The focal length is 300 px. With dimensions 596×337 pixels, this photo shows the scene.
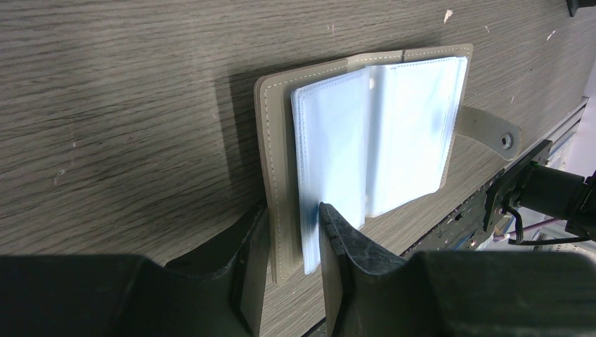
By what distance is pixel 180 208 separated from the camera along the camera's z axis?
0.124 metres

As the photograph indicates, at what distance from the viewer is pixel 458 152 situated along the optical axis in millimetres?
283

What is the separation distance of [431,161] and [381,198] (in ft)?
0.157

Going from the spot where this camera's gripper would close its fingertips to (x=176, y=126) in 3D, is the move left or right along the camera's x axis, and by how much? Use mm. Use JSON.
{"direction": "left", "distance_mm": 42}

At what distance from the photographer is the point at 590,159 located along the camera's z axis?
1.983 feet

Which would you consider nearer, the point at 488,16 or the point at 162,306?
the point at 162,306

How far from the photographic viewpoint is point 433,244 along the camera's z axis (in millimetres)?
317

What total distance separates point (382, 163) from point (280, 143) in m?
0.075

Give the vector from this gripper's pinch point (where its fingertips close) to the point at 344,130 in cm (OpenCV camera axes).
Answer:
(2.7, -3.8, 0.4)

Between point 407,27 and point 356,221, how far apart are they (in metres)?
0.119

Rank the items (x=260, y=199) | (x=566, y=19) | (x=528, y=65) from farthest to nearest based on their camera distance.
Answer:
1. (x=566, y=19)
2. (x=528, y=65)
3. (x=260, y=199)

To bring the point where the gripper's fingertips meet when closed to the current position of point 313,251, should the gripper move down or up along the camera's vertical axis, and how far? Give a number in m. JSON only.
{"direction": "down", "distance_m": 0.026}

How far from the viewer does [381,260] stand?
7.7 centimetres

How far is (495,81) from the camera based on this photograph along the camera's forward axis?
28.1 centimetres

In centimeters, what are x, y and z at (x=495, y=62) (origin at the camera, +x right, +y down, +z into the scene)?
(17.6, -9.6, 26.8)

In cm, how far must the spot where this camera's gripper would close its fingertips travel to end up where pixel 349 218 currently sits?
4.8

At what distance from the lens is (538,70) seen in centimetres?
34.8

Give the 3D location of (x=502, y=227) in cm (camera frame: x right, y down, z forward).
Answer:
(29.4, 8.4, 43.4)

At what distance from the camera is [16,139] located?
8.5cm

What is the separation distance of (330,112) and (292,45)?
3.4 centimetres

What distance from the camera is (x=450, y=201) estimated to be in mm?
311

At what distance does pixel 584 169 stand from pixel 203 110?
0.799 meters

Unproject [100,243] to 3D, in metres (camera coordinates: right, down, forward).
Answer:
(-0.071, 0.027, 0.108)

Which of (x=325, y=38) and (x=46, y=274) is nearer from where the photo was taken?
(x=46, y=274)

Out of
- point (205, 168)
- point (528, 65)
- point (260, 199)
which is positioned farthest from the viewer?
point (528, 65)

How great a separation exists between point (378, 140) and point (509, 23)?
19.7 centimetres

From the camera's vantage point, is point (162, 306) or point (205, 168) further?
point (205, 168)
